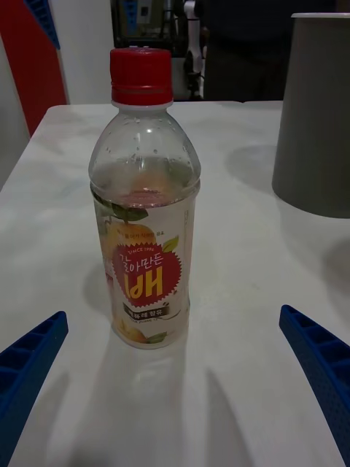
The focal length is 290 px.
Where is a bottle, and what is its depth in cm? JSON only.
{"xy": [145, 180], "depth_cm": 14.9}
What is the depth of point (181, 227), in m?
0.17
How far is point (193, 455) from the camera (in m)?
0.18
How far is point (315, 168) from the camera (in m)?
0.37
